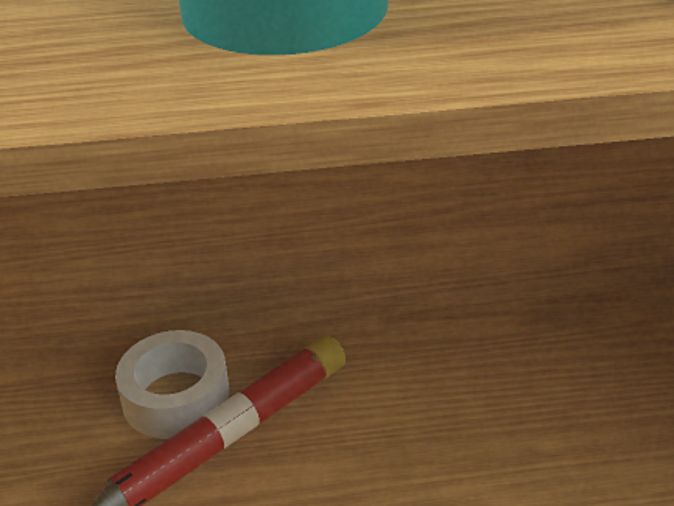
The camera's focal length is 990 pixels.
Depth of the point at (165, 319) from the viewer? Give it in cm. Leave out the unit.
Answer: 48
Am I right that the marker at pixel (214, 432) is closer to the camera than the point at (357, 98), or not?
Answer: Nope.
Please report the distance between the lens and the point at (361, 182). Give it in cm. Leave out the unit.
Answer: 44
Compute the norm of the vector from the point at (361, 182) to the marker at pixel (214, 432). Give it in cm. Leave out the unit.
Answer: 12
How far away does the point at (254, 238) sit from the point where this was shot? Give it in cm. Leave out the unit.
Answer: 45
